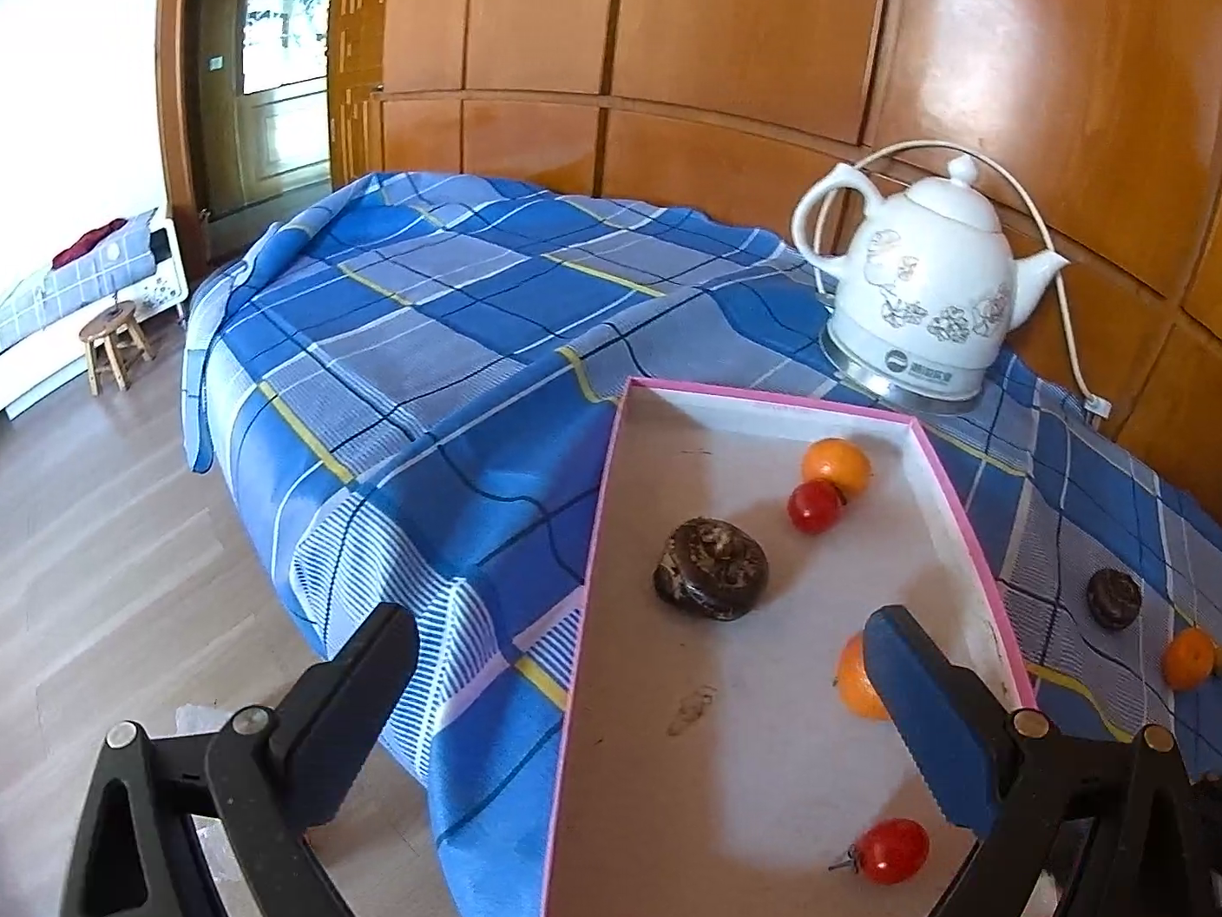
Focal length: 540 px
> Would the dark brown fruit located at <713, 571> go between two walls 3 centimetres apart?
No
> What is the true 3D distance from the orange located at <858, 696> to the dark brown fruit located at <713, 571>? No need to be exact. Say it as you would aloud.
Eight centimetres
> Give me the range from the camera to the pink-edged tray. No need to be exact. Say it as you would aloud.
Fifteen centimetres
